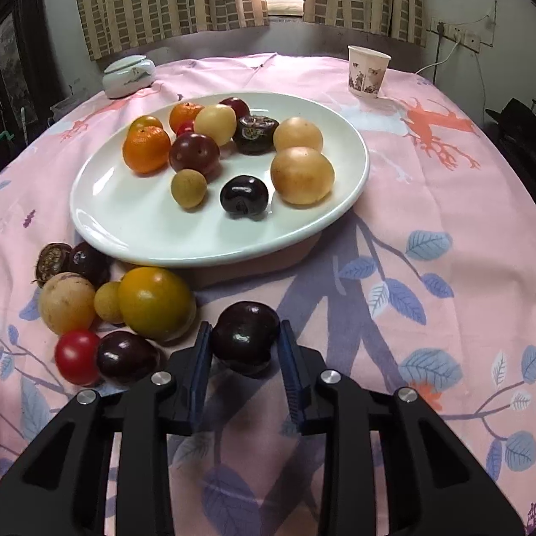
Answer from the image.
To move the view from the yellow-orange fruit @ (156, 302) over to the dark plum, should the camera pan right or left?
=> Right.
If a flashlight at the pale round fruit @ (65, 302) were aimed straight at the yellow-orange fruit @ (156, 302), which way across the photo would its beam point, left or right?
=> Right.
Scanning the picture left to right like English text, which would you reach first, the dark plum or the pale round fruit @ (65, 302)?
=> The pale round fruit.
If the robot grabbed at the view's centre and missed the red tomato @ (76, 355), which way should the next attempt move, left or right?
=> Left.
